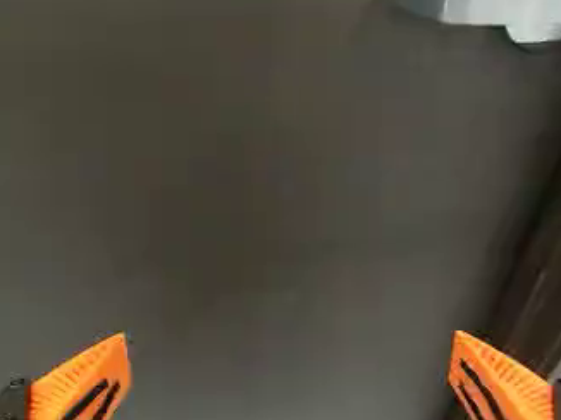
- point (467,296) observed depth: 443 mm
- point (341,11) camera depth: 288 mm
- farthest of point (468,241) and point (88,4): point (468,241)
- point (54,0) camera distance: 271 mm
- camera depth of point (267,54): 298 mm
